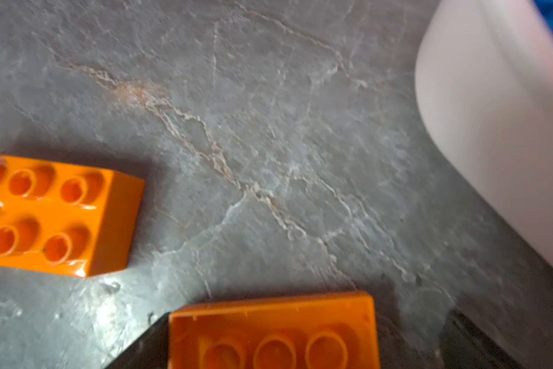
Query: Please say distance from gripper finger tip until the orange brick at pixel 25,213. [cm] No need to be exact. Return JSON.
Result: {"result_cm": 9}
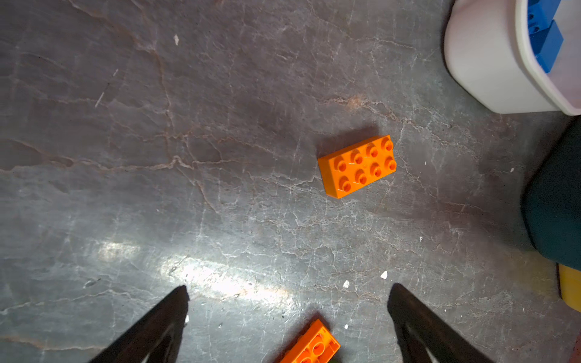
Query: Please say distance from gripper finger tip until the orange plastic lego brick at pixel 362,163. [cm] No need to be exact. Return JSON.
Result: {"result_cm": 11}
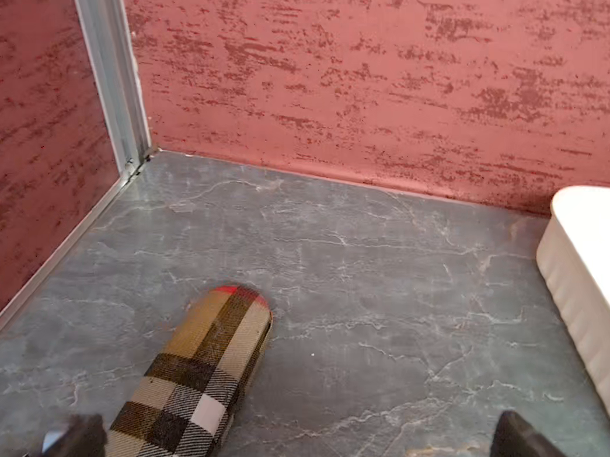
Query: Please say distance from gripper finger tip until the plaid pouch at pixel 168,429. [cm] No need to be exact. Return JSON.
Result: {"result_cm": 16}
